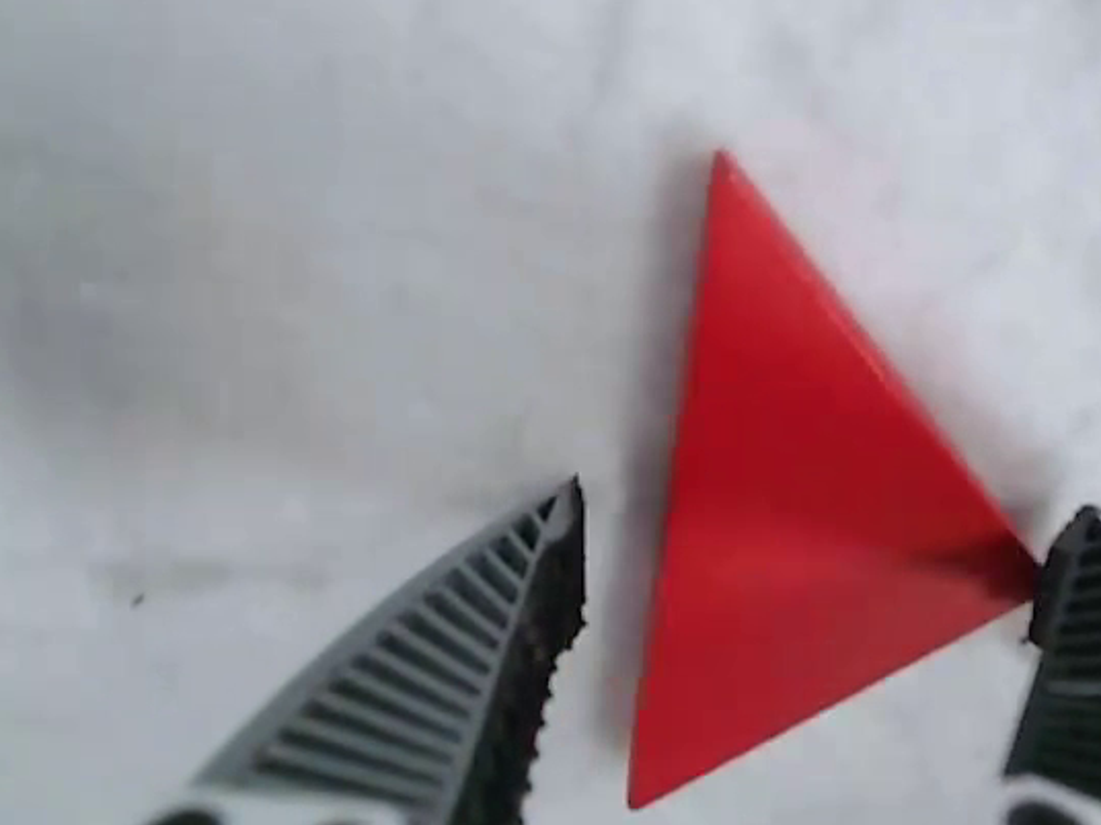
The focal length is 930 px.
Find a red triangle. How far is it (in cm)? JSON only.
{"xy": [837, 548], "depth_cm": 11.9}
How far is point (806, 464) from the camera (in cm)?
11.4
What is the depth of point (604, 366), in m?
0.12
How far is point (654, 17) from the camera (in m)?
0.10
